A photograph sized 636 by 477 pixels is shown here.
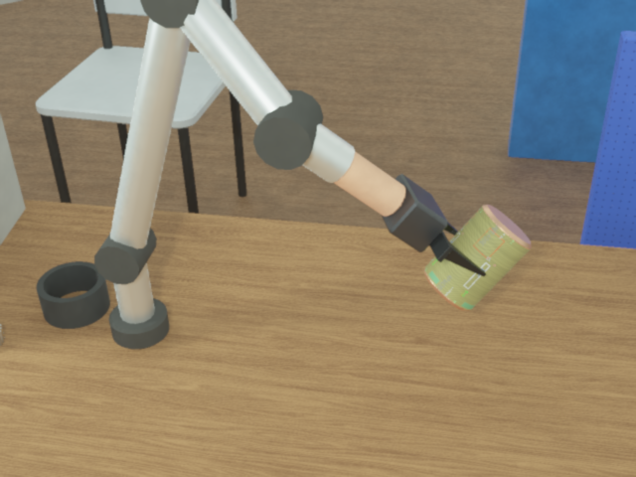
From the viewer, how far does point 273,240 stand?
132.9 cm

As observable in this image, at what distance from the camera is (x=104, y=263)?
1.050m

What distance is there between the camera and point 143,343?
3.658ft

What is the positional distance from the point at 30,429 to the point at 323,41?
291.1 centimetres

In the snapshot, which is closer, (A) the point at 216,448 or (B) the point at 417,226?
(B) the point at 417,226

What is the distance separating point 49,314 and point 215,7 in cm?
53.5

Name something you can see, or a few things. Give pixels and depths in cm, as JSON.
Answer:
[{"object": "can", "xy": [485, 250], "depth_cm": 93.9}]

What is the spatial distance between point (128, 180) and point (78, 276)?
29.3cm

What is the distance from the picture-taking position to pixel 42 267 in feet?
4.208

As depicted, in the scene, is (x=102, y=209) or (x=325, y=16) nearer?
(x=102, y=209)

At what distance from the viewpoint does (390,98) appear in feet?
10.426

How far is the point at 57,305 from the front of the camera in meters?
1.139

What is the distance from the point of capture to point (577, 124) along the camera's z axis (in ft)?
8.775

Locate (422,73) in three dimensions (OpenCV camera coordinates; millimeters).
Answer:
(425, -671, 3370)

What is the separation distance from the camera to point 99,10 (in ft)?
7.764

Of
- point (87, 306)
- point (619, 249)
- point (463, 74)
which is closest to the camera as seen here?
point (87, 306)

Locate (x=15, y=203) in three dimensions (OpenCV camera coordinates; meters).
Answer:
(-0.504, -0.059, 1.385)

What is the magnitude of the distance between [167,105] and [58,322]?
0.404 m
